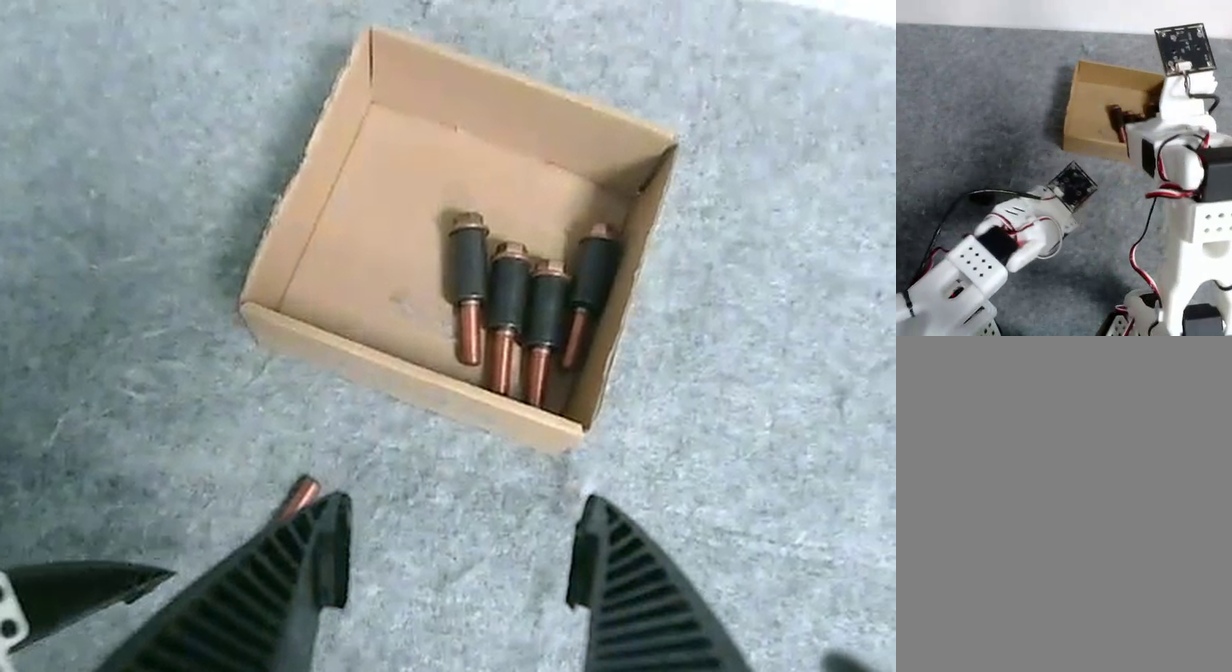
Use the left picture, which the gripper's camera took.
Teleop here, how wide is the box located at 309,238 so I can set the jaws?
15.8 cm.

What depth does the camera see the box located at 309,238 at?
35.8 cm.

